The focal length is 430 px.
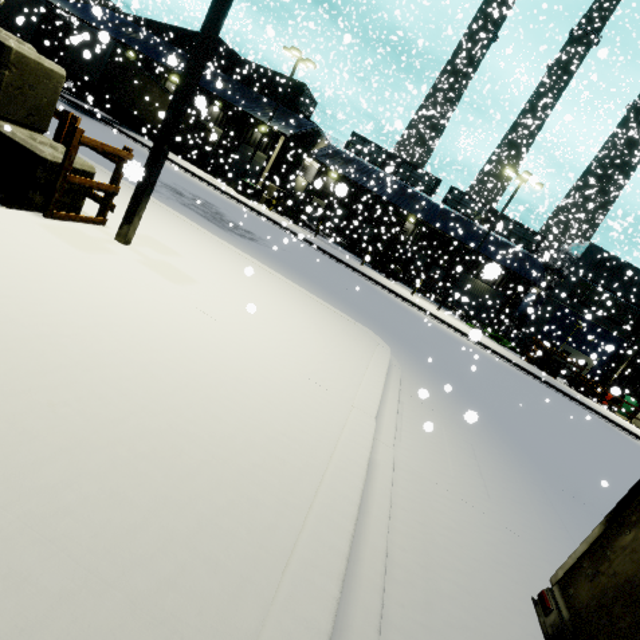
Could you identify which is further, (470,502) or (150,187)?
(150,187)

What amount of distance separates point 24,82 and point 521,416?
43.3 feet

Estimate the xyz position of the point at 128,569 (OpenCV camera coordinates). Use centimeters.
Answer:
(-92, 120, 201)

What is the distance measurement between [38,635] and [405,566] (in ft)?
9.19

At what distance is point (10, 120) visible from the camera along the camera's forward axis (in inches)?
235

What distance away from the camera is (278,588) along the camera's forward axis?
7.73 ft

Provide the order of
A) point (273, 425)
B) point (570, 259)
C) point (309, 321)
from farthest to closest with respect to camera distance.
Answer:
point (570, 259), point (309, 321), point (273, 425)

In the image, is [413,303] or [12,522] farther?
[413,303]

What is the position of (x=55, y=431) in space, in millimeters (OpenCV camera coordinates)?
(-1607, 680, 2558)

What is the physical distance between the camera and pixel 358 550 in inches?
130

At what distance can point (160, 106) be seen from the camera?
31.7 m

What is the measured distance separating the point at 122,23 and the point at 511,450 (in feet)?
157

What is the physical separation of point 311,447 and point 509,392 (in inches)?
520

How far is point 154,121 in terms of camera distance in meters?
32.0

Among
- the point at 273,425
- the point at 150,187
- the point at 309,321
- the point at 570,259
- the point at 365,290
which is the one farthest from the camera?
the point at 570,259

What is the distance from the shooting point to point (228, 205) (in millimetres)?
22642

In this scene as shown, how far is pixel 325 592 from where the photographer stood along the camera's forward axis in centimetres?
245

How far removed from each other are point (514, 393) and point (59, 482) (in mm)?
15920

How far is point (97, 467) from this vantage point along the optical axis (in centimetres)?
247

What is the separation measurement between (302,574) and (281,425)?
5.41 ft

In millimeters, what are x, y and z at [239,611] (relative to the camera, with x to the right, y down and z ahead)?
(-408, 1476, 2113)

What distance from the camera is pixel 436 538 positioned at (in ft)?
13.8

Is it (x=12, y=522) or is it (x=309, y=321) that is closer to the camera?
(x=12, y=522)
